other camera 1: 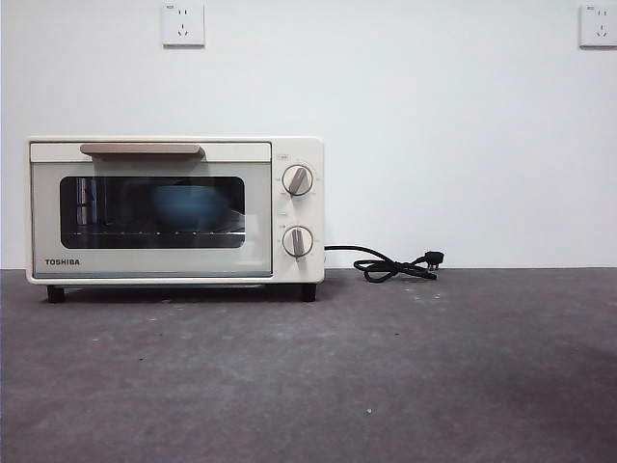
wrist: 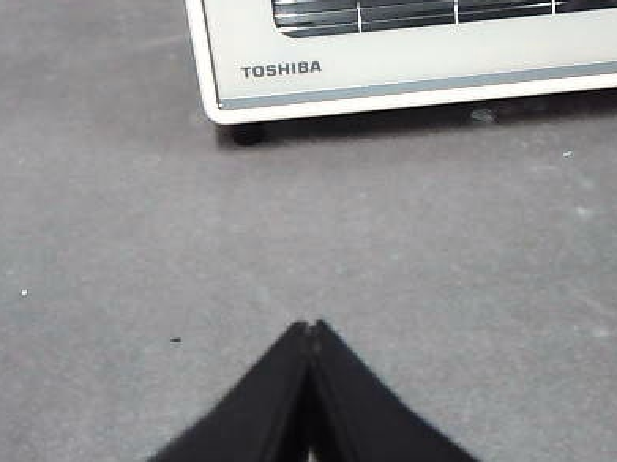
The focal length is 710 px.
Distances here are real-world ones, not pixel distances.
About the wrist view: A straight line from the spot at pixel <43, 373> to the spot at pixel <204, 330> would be 6.3 cm long.
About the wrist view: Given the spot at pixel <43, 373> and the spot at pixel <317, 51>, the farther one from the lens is the spot at pixel <317, 51>.
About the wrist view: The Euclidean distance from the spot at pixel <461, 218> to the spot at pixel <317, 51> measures 11.2 cm.
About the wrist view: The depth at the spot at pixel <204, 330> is 29.5 cm.
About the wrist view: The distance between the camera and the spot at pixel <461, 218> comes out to 34.3 cm.
